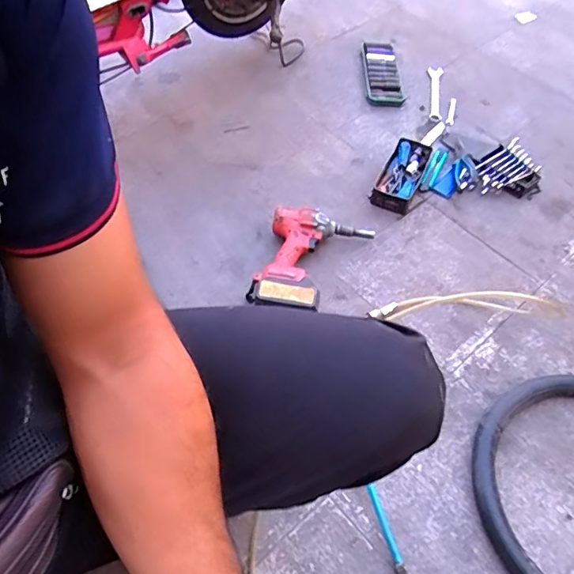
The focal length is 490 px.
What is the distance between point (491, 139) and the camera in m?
1.214

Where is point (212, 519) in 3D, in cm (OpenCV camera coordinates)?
(-5.6, 17.3, 36.8)

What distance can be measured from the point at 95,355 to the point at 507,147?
3.679ft

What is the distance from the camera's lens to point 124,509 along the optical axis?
0.351 m

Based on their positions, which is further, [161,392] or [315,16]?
[315,16]

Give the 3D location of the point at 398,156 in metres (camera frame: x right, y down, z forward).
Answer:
(0.258, -0.302, 1.148)

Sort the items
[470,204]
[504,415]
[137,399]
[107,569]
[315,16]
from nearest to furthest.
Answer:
1. [137,399]
2. [107,569]
3. [504,415]
4. [470,204]
5. [315,16]

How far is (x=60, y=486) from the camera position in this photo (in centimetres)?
36.0

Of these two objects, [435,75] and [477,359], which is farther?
[435,75]

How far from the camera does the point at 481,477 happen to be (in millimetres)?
763

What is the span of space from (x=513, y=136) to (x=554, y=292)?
1.388 ft

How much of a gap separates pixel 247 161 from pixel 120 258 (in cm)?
89.2

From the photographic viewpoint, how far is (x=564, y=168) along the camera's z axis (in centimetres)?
116.9

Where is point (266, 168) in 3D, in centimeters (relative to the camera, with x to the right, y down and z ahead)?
(-4.9, -28.0, 116.1)

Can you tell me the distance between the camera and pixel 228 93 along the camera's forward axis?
1.302 m

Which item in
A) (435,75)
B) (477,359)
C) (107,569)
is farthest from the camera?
(435,75)

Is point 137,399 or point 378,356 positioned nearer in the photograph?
point 137,399

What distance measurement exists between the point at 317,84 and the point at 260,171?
37.5cm

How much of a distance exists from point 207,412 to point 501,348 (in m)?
0.697

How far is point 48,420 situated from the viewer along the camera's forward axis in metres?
0.360

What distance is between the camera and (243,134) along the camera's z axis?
4.033 feet

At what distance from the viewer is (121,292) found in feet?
1.092

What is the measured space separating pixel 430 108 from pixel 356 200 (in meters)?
0.395
